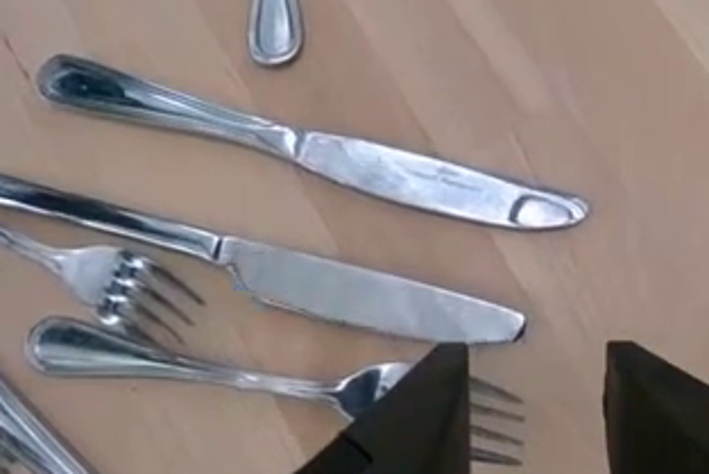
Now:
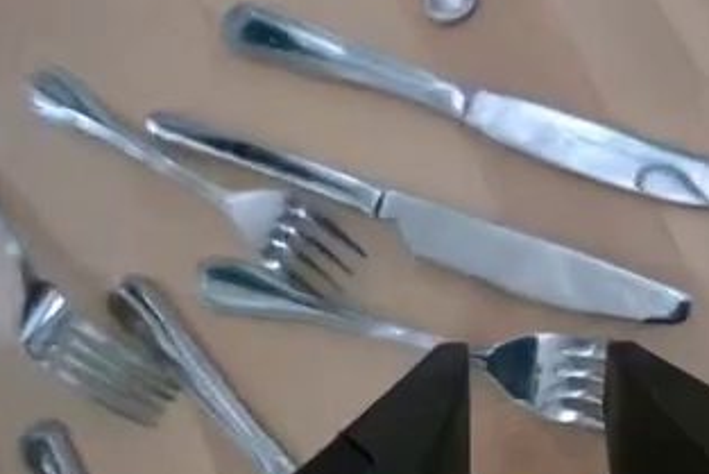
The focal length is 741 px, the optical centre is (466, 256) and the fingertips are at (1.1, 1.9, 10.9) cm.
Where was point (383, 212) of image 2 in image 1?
[222, 258]
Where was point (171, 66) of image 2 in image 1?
out of view
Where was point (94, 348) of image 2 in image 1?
out of view
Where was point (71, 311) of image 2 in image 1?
out of view
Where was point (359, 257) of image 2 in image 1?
[198, 306]
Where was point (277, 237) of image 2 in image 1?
[114, 291]
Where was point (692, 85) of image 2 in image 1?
[510, 114]
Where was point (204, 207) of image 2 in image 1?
[32, 267]
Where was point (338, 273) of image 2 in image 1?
[179, 323]
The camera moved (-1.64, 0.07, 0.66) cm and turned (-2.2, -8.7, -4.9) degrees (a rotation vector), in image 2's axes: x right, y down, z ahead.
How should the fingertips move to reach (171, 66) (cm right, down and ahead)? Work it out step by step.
In image 1: out of view, so can't triangulate
Estimated depth ≈ 30.7 cm
Right of the camera = (x − centre x) × depth / focal length = (171 − 466) × 30.7 / 741 = -12.2 cm
Down from the camera = (y − centre y) × depth / focal length = (66 − 256) × 30.7 / 741 = -7.9 cm
Offset = (right, down, depth) − fingertips = (-12.2, -7.9, 30.7) − (1.1, 1.9, 10.9) = (-13.3, -9.8, 19.8) cm
Between the fingers? no
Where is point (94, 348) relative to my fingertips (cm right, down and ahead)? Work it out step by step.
In image 1: out of view, so can't triangulate
Estimated depth ≈ 28.3 cm
Right of the camera ≈ -14.4 cm
Down from the camera ≈ 3.5 cm
Offset = (right, down, depth) − fingertips = (-14.4, 3.5, 28.3) − (1.1, 1.9, 10.9) = (-15.5, 1.6, 17.4) cm
Between the fingers? no
